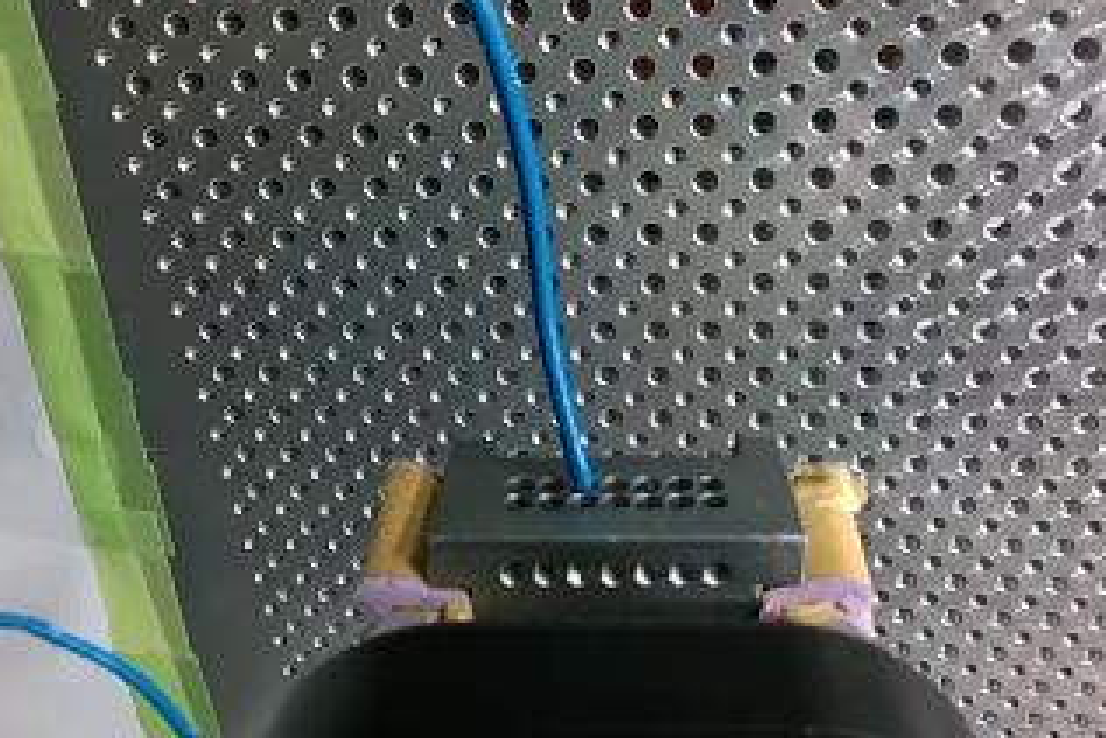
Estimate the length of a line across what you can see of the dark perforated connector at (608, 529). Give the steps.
True span ≈ 4.1 cm
Edges: (425, 529), (803, 529)
Span in the image = 803 − 425 = 378 px
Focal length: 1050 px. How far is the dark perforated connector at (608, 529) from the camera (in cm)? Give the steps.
Distance from the camera = focal length × true span ÷ span in the image = 1050 × 4.1 ÷ 378 = 11.4 cm
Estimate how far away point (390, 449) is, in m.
0.45
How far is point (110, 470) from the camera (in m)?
0.47
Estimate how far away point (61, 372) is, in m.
0.45
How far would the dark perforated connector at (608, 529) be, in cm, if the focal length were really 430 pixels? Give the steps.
Distance from the camera = focal length × true span ÷ span in the image = 430 × 4.1 ÷ 378 = 4.7 cm
